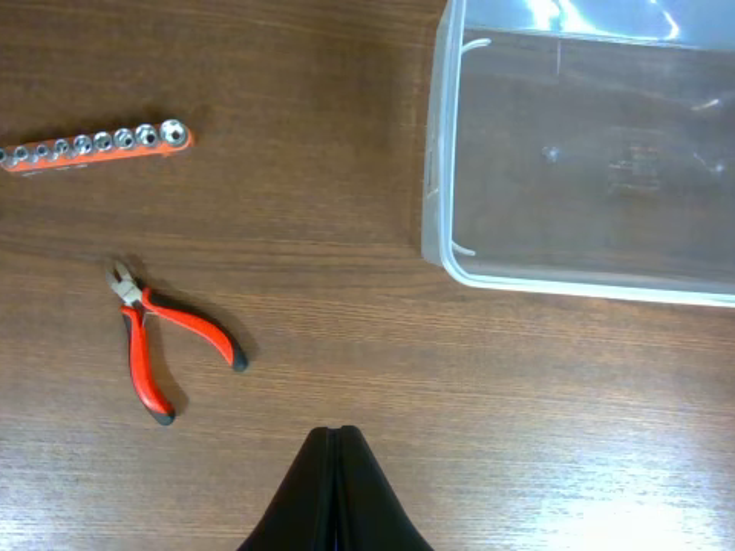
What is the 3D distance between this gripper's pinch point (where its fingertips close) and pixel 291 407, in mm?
248

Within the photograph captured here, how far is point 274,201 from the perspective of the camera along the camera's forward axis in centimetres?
32.9

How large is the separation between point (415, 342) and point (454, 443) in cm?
7.5

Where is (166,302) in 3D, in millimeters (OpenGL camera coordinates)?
(-134, -18, -322)

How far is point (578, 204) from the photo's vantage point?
1.150 feet

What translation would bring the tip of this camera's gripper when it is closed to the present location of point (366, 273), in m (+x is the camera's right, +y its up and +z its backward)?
(0.005, 0.035, -0.241)

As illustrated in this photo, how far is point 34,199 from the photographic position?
12.32 inches

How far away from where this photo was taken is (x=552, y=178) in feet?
1.143

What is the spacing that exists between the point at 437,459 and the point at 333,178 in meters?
0.204

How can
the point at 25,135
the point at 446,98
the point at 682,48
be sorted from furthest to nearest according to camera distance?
the point at 682,48, the point at 25,135, the point at 446,98

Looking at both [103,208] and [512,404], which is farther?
[512,404]

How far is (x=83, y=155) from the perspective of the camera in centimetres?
30.5

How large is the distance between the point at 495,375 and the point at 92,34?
35.3cm

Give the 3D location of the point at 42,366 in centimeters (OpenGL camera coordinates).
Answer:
(-21.5, -6.0, -31.5)

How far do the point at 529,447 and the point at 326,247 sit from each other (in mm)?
197

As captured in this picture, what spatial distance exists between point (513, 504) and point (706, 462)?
0.142 meters

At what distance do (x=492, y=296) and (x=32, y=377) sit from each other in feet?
1.024

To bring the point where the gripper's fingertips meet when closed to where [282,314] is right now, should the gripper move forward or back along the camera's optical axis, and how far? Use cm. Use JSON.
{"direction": "forward", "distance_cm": 23.6}

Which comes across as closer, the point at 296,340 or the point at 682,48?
the point at 296,340

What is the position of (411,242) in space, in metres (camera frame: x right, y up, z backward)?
(0.029, 0.022, -0.339)

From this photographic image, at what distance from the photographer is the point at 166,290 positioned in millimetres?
322

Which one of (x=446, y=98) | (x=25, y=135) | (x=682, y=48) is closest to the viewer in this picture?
(x=446, y=98)

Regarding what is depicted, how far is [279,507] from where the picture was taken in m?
0.064

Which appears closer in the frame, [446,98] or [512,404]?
[446,98]

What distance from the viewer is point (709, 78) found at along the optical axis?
1.179 ft

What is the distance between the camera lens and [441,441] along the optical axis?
1.127 ft

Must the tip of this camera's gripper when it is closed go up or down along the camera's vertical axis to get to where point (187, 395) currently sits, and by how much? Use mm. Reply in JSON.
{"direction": "down", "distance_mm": 46}
